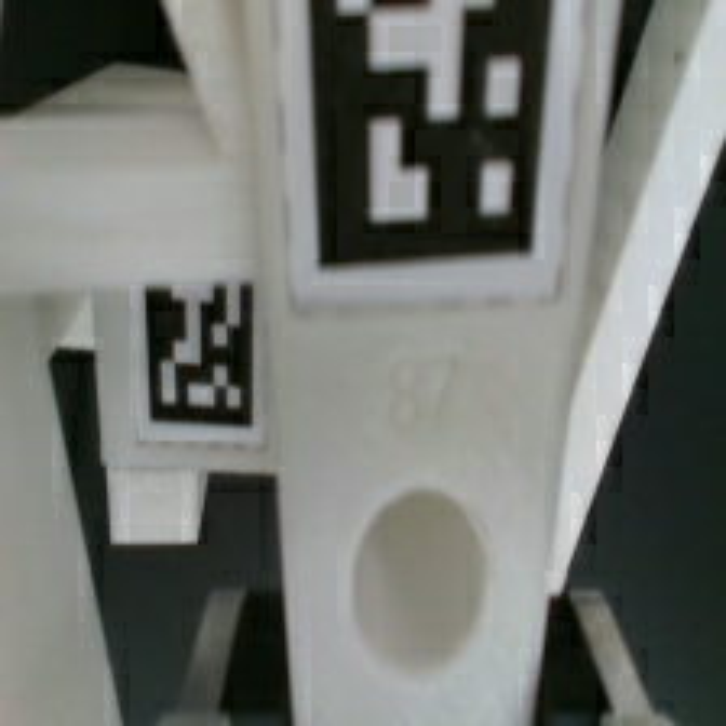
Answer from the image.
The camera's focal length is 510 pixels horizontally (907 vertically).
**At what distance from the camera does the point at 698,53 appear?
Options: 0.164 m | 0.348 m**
0.164 m

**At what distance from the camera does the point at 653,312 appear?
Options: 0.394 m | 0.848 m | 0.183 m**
0.183 m

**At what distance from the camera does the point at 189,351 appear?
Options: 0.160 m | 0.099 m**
0.099 m

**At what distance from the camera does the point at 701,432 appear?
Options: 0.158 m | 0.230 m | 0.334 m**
0.230 m

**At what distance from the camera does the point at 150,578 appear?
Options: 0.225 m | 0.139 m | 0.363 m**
0.225 m

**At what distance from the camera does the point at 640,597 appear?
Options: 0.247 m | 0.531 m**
0.247 m

